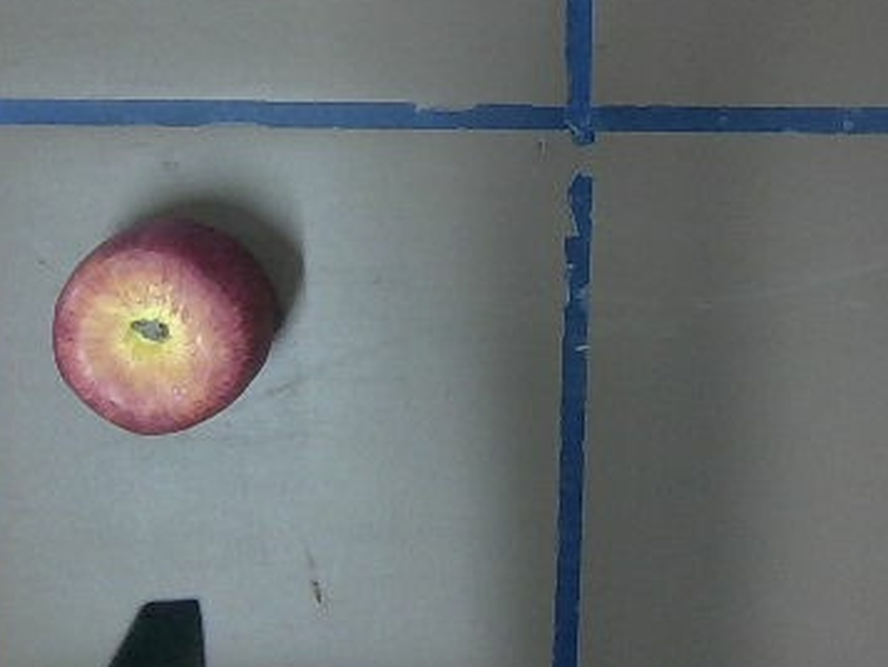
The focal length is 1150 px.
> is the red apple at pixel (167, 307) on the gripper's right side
No.
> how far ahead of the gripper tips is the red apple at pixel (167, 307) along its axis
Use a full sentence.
Along the tool axis, the red apple at pixel (167, 307) sits beyond the tool tip by 231 millimeters.
